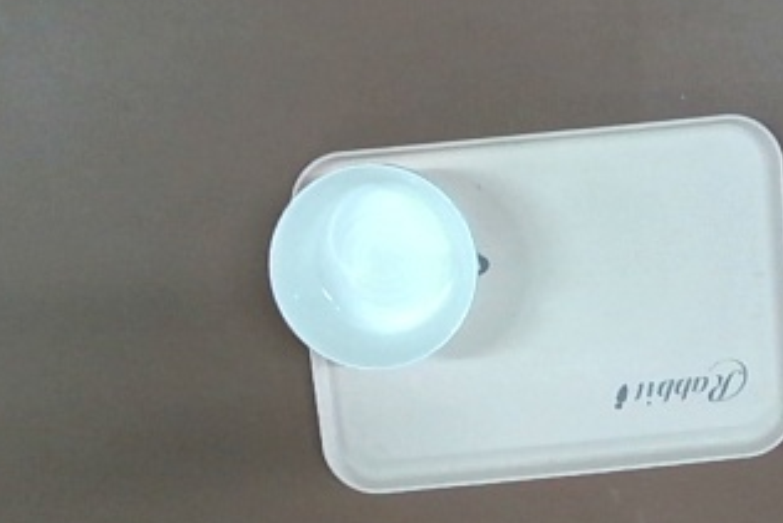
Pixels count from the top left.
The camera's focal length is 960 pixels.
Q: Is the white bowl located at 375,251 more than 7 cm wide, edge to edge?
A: Yes.
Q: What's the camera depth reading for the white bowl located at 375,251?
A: 59.1 cm.
